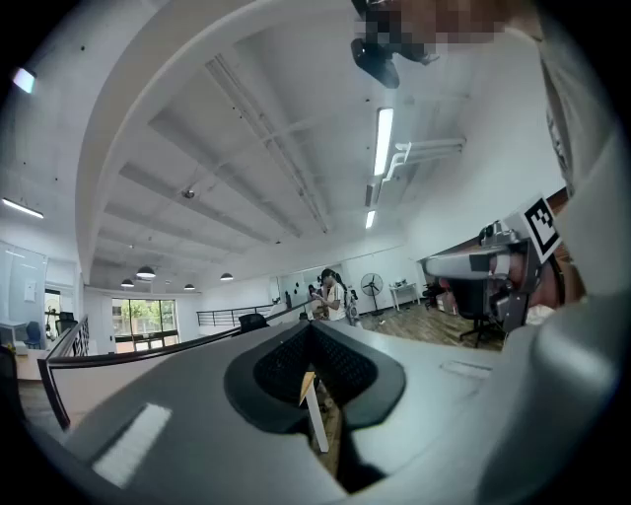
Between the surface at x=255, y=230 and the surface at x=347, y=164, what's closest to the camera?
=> The surface at x=347, y=164.
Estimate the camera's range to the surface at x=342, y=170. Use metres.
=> Approx. 2.94 meters.
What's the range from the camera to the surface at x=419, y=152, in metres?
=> Approx. 1.75 meters.
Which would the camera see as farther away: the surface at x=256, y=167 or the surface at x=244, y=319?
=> The surface at x=256, y=167.
